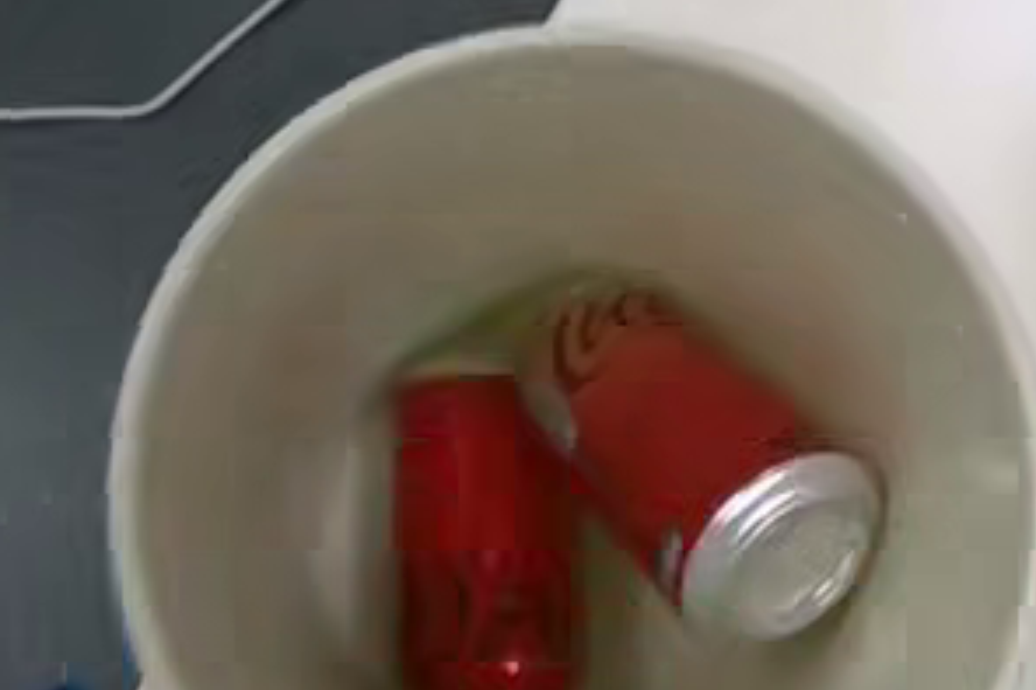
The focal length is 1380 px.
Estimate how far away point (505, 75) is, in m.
0.338
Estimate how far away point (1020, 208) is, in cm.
60.7
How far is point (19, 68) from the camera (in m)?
1.330
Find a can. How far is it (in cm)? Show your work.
Pixel: (484, 530)
Opposite edges: (397, 546), (572, 546)
Size in pixels = 572 − 397 = 175 px
Actual size ≈ 5.7 cm
Depth = focal length × actual size ÷ size in pixels = 1380 × 5.7 ÷ 175 = 44.9 cm
